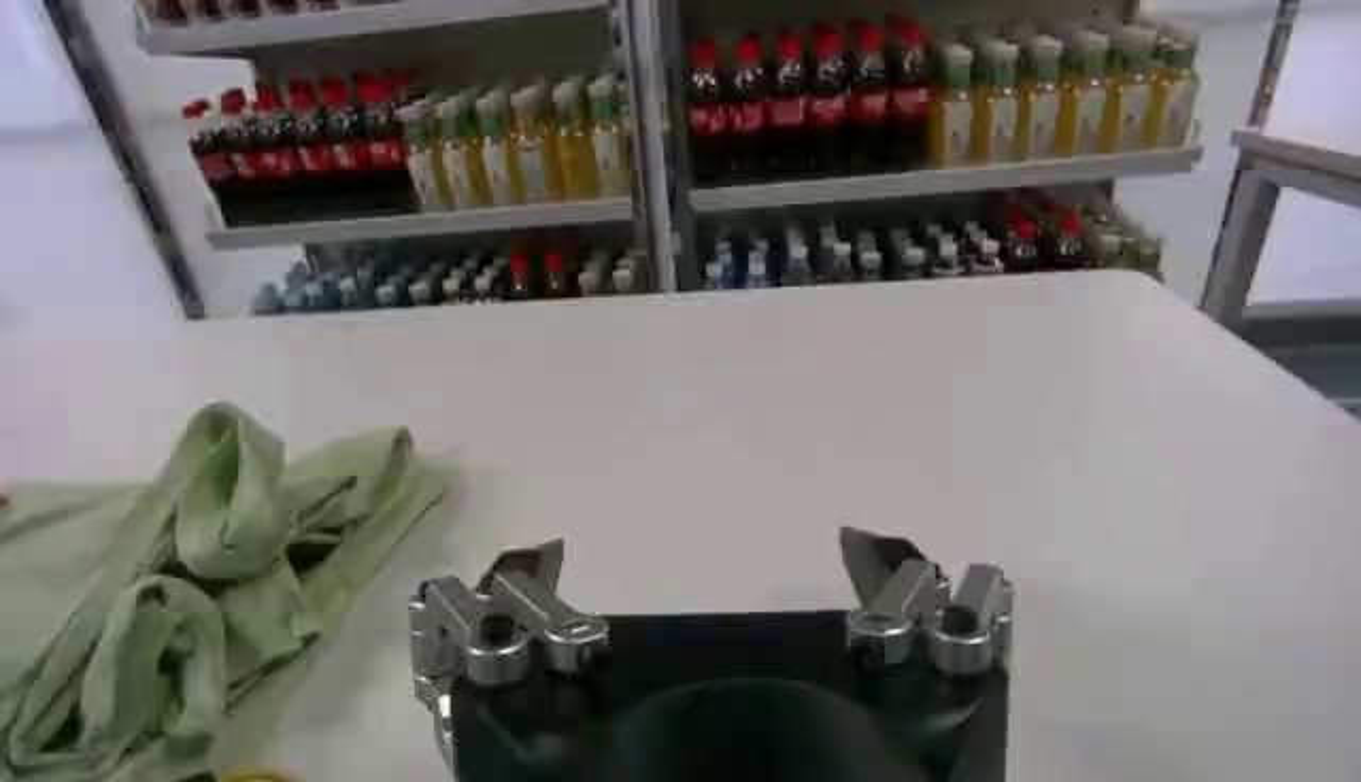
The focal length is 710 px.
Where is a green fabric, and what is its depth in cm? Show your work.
Pixel: (215, 557)
Opposite edges: (221, 404), (221, 729)
Span in pixels = 729 - 404 = 325 px
Actual span ≈ 14.0 cm
Depth = focal length * actual span / span in pixels = 710 * 14.0 / 325 = 30.6 cm
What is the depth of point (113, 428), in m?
0.516
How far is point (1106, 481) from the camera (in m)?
0.356
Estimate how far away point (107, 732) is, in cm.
24.8
